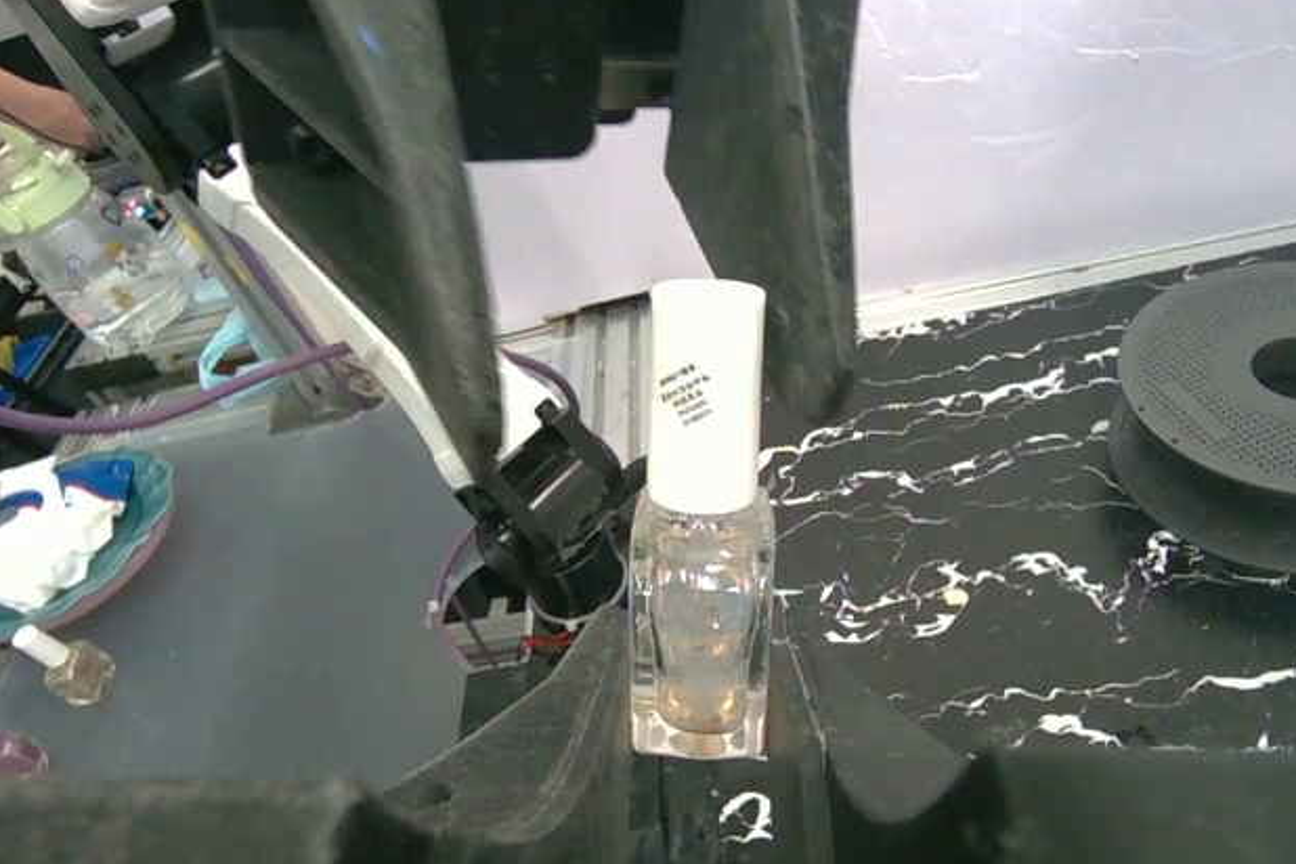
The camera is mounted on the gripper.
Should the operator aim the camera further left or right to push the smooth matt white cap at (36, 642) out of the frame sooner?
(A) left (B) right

B

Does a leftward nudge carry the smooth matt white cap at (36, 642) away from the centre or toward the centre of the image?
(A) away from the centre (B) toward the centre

A

